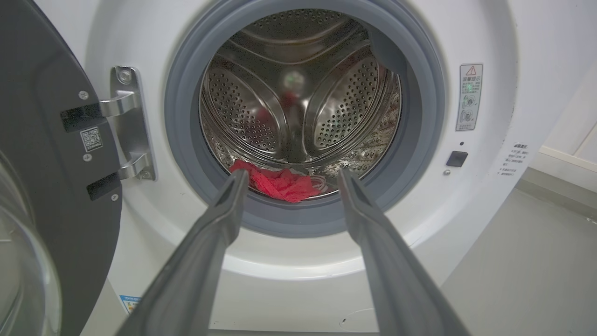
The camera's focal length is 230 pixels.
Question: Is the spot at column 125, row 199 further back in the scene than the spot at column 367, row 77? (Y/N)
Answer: N.

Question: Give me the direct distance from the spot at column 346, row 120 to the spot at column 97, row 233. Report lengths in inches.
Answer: About 23.9 inches, straight-line.

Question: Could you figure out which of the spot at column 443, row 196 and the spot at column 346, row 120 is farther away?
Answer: That would be the spot at column 346, row 120.

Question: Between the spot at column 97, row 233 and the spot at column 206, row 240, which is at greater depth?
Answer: I think the spot at column 97, row 233.

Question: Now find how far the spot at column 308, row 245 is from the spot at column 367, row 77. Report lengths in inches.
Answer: approx 18.8 inches

